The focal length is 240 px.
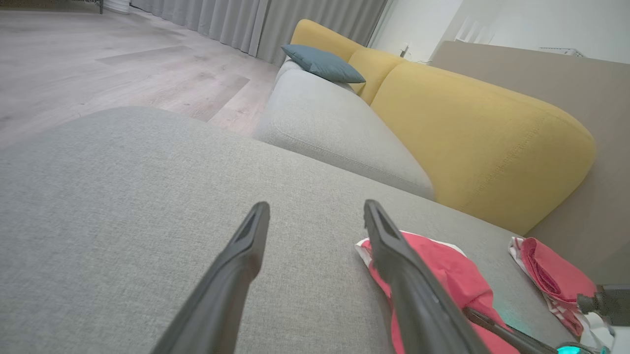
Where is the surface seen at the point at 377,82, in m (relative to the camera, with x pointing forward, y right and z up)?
(1.635, 0.430, 0.719)

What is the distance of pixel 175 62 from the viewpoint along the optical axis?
1791 mm

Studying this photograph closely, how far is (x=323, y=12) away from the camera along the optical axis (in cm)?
317.6

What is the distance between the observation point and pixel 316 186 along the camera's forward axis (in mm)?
359

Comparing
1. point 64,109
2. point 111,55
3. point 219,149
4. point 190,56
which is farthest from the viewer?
point 190,56

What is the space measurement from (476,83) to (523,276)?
744 mm

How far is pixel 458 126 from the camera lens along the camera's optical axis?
0.795 meters

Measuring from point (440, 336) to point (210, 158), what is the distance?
0.321 m

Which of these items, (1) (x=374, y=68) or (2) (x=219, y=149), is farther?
(1) (x=374, y=68)

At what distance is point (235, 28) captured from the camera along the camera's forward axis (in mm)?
3188

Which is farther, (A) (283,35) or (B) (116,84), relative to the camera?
(A) (283,35)

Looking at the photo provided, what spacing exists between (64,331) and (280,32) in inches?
152.26

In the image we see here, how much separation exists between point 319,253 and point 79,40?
214.8 centimetres

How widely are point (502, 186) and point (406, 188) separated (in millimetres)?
256

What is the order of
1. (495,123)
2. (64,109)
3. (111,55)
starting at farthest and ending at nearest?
(111,55)
(64,109)
(495,123)

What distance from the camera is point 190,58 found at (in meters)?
2.041

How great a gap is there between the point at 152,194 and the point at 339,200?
22.5cm

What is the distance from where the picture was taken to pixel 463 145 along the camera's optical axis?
74.6 cm

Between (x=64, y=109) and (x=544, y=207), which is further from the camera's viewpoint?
(x=64, y=109)

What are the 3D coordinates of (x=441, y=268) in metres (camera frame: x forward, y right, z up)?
(0.254, 0.136, -0.087)

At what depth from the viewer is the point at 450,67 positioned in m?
1.476

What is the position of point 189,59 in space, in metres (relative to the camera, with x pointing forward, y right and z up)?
(2.005, -1.061, 1.085)

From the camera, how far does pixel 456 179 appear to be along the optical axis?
0.730 meters
